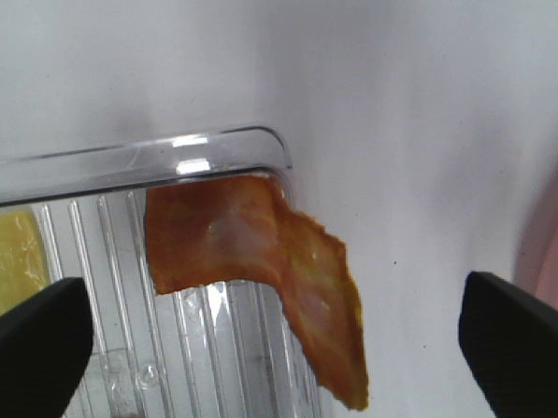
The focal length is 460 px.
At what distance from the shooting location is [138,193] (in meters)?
0.18

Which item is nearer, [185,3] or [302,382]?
[185,3]

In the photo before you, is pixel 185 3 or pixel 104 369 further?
pixel 104 369

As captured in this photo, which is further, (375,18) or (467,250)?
(467,250)

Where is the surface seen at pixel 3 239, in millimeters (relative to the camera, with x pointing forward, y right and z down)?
(178, -106, 12)

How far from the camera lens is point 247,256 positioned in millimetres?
185

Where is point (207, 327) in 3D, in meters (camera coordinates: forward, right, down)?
(0.195, -0.030, 0.049)

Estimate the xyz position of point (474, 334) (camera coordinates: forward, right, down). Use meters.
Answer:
(0.117, 0.048, 0.031)

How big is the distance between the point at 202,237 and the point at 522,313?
115mm

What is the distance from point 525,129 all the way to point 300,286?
0.13 metres

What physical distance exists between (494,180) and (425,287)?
53 millimetres

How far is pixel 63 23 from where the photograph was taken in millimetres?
169

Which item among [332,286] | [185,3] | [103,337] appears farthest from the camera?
[103,337]

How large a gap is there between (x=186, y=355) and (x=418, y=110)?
0.14 meters

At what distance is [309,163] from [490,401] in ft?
0.34

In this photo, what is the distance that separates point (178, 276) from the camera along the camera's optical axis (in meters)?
0.18

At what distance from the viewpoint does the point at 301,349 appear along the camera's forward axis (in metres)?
0.20

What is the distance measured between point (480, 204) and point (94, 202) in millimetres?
156

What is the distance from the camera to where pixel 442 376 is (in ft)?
0.68

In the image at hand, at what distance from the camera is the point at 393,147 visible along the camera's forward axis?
0.609ft

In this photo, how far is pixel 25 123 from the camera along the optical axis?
17.5cm

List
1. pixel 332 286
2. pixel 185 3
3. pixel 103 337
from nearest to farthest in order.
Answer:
pixel 332 286, pixel 185 3, pixel 103 337

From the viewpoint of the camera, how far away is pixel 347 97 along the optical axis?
0.592 ft
